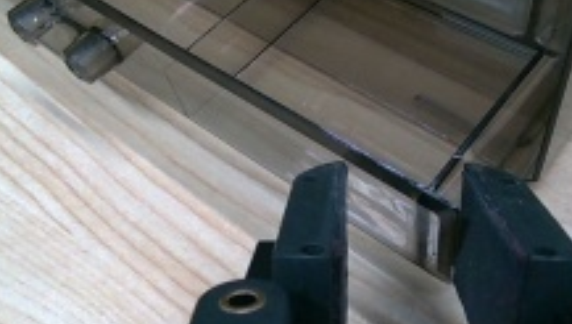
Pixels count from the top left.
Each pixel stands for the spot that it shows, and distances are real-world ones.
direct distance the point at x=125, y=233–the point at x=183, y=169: 0.02 meters
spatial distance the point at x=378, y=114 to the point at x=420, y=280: 0.05 meters
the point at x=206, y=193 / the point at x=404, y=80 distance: 0.06 meters
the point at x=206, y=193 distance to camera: 0.14 meters
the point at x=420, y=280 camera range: 0.12 meters
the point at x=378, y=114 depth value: 0.15 meters
